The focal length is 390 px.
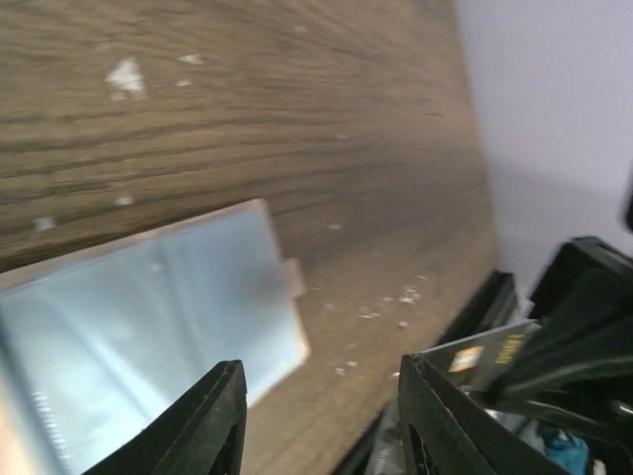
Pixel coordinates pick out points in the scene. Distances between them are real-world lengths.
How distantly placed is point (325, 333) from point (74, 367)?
0.547ft

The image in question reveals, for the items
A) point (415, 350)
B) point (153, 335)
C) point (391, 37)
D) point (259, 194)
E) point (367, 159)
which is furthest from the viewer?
point (391, 37)

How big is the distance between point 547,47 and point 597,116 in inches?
5.41

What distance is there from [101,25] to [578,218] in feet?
2.355

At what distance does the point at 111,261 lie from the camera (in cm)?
15.4

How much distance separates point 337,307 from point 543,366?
6.19 inches

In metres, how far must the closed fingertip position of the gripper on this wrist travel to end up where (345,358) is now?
0.201

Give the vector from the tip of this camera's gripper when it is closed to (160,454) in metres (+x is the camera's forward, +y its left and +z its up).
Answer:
(-0.040, 0.023, 0.004)

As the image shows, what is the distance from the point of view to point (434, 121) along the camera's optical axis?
496 mm

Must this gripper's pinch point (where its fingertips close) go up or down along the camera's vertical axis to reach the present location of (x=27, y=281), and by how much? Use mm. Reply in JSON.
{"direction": "up", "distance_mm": 21}

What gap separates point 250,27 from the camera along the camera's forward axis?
24.9cm

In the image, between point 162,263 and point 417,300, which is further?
point 417,300

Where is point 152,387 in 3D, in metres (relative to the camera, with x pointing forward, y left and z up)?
(0.158, 0.069, -0.060)

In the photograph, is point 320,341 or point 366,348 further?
point 366,348

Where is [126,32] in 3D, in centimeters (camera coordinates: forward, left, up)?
(18.1, 9.2, 9.9)

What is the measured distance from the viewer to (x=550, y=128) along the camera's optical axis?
0.641 meters

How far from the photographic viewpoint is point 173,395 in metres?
0.167

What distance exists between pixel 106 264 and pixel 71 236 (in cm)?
1.9

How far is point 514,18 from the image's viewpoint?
637mm

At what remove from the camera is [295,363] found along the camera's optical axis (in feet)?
0.763

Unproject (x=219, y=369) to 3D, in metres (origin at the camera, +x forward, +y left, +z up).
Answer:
(0.085, 0.022, -0.028)

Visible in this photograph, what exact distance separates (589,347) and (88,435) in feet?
0.625

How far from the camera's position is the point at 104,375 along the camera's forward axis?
14.2 cm

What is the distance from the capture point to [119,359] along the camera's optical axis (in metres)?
0.148

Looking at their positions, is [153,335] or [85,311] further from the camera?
[153,335]

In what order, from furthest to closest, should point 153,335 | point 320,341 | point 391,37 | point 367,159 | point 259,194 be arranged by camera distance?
1. point 391,37
2. point 367,159
3. point 320,341
4. point 259,194
5. point 153,335

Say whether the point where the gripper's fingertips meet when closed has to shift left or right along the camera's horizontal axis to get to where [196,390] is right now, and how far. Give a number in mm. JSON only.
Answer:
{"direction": "left", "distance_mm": 25}
